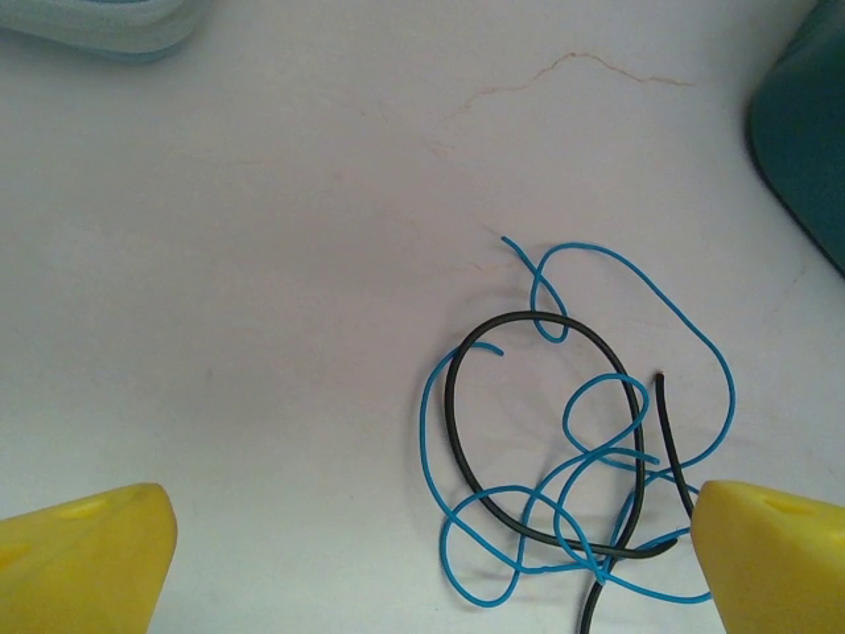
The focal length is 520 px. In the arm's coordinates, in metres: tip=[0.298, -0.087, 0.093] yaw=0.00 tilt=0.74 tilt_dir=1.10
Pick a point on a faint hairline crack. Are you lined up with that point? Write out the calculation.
Faint hairline crack: at (479, 93)
Spot straight below the gripper: (339, 471)
Error right in the image ~ 0.052 m
Error up in the image ~ 0.142 m
Image right, in the arm's axes = (cos(yaw), sin(yaw)) = (cos(0.00), sin(0.00)) = (1.000, 0.000)
Image up, in the arm's axes = (-sin(yaw), cos(yaw)) = (0.000, 1.000)
Move = error right * image right + error up * image up = 0.052 * (1.000, 0.000) + 0.142 * (0.000, 1.000) = (0.052, 0.142) m
Goal = tip + move = (0.298, -0.087) + (0.052, 0.142) = (0.350, 0.055) m
Distance to move = sqrt(0.052**2 + 0.142**2) = 0.151 m
Lined up (within 0.02 m)? 0.151 >= 0.02, so no
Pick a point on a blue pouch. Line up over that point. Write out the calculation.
Blue pouch: at (122, 29)
Spot straight below the gripper: (339, 471)
Error right in the image ~ -0.068 m
Error up in the image ~ 0.119 m
Image right, in the arm's axes = (cos(yaw), sin(yaw)) = (cos(0.00), sin(0.00)) = (1.000, 0.000)
Image up, in the arm's axes = (-sin(yaw), cos(yaw)) = (0.000, 1.000)
Move = error right * image right + error up * image up = -0.068 * (1.000, 0.000) + 0.119 * (0.000, 1.000) = (-0.068, 0.119) m
Goal = tip + move = (0.298, -0.087) + (-0.068, 0.119) = (0.230, 0.032) m
Distance to move = sqrt((-0.068)**2 + 0.119**2) = 0.137 m
Lined up to begin with (within 0.02 m)? 0.137 >= 0.02, so no
